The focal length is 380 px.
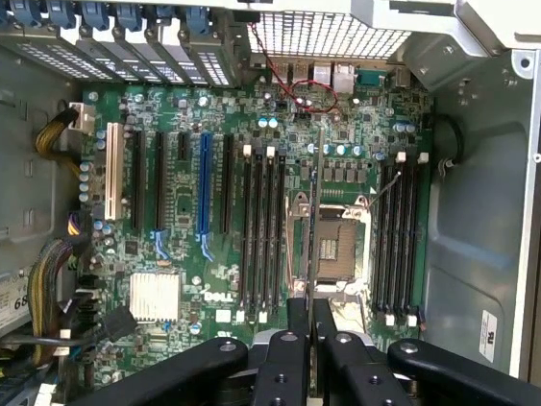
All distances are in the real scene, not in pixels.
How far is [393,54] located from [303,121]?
0.310 feet

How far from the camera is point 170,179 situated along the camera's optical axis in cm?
35.1

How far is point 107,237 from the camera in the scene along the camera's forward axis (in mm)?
353

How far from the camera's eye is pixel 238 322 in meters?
0.357

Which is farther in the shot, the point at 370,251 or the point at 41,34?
the point at 370,251

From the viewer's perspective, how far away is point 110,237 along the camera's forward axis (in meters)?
0.352

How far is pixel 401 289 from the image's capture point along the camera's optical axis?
0.351m

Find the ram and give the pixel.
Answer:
(311, 218)

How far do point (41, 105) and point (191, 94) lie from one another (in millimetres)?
121

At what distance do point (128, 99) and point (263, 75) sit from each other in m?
0.126

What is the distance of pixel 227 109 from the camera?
0.347 metres

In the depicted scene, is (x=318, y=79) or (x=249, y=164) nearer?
(x=318, y=79)

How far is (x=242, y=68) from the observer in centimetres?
33.0

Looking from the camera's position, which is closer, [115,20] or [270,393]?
[270,393]

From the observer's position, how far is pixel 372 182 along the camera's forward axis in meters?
0.348

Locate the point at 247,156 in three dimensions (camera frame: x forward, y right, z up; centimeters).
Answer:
(33.7, -2.0, 4.1)

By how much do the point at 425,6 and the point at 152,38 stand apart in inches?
6.47

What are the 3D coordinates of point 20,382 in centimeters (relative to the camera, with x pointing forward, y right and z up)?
(31.0, -20.5, -14.7)

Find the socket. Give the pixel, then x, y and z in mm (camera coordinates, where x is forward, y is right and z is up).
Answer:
(335, 242), at (350, 61, -37)
